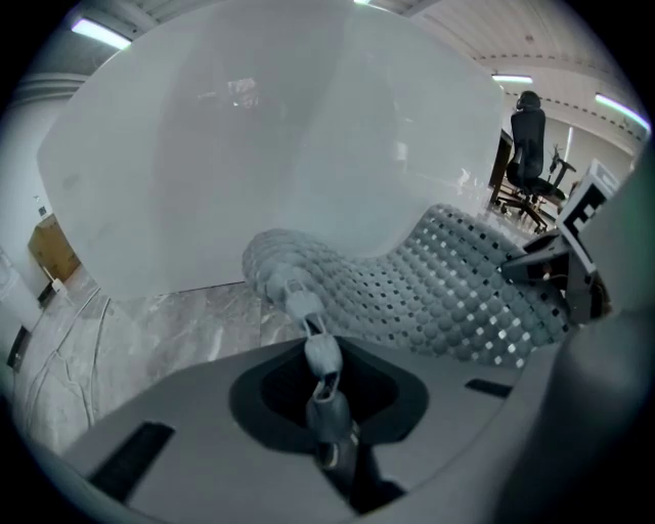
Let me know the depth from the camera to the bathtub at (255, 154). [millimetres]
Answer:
201 millimetres.
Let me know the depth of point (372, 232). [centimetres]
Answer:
34.8 centimetres.
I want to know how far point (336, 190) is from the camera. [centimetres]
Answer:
26.8 centimetres.
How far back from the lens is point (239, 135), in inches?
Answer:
7.0 inches.
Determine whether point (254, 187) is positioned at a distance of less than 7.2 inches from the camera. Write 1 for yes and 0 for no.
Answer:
0
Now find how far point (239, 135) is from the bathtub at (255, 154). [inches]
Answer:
1.5 inches.
